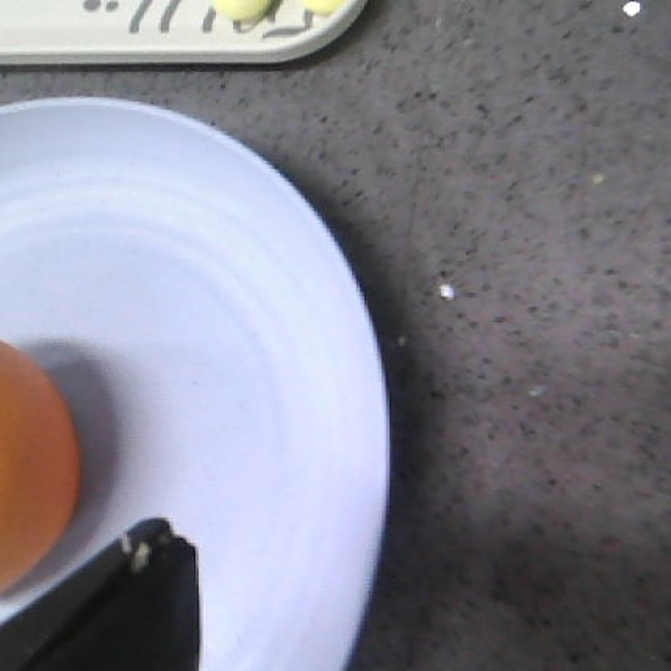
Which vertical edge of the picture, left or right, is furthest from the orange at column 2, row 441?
right
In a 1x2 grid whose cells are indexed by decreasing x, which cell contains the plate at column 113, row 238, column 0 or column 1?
column 1
